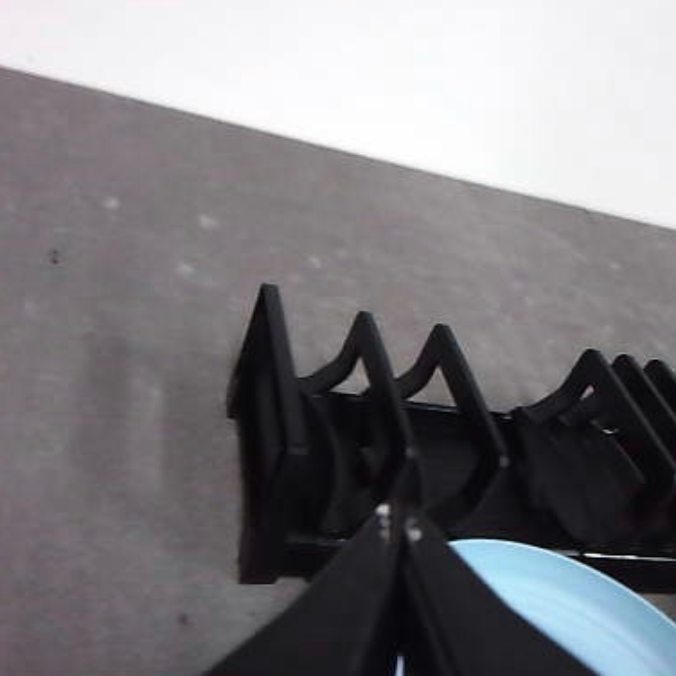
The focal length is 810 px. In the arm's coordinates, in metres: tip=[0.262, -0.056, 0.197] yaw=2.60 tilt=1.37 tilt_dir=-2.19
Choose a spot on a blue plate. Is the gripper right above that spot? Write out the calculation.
Blue plate: at (565, 612)
Going straight down, the gripper lands: below the picture
Error right in the picture: about 0.143 m
Error up in the picture: about 0.164 m
Picture right, in the arm's axes = (cos(yaw), sin(yaw)) = (cos(2.60), sin(2.60)) = (-0.857, 0.516)
Picture up, in the arm's axes = (-sin(yaw), cos(yaw)) = (-0.516, -0.857)
Move = error right * picture right + error up * picture up = 0.143 * (-0.857, 0.516) + 0.164 * (-0.516, -0.857) = (-0.207, -0.067) m
Target = tip + move = (0.262, -0.056) + (-0.207, -0.067) = (0.055, -0.123) m
Distance to move = sqrt((-0.207)^2 + (-0.067)^2) = 0.218 m
Lined up (within 0.02 m)? 0.218 >= 0.02, so no
